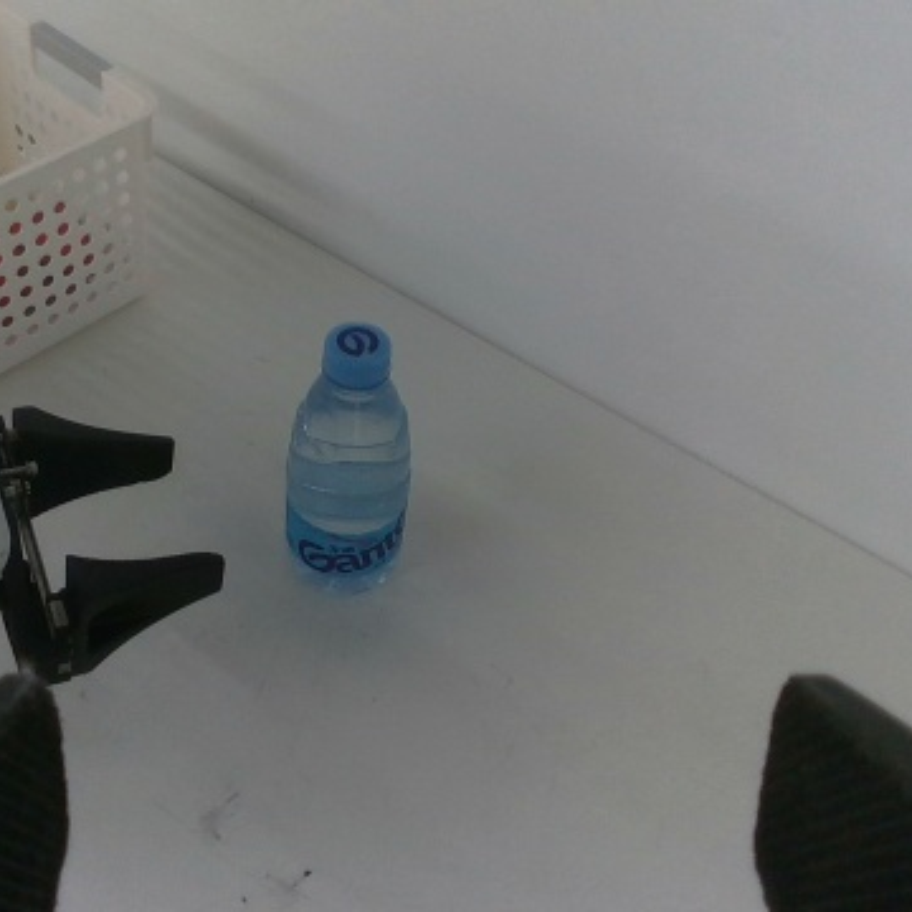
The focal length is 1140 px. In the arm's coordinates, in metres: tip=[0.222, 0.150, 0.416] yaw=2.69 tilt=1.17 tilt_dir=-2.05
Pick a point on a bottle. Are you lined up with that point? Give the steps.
Bottle: at (350, 457)
Spot straight below the gripper: below the image
Gap right in the image ≈ 0.011 m
Gap up in the image ≈ 0.339 m
Image right, in the arm's axes = (cos(yaw), sin(yaw)) = (cos(2.69), sin(2.69)) = (-0.900, 0.436)
Image up, in the arm's axes = (-sin(yaw), cos(yaw)) = (-0.436, -0.900)
Move = gap right · image right + gap up · image up = 0.011 · (-0.900, 0.436) + 0.339 · (-0.436, -0.900) = (-0.158, -0.300) m
Target = tip + move = (0.222, 0.150) + (-0.158, -0.300) = (0.064, -0.150) m
Distance to move = √((-0.158)² + (-0.300)²) = 0.339 m
Lined up (within 0.02 m)? 0.339 ≥ 0.02, so no
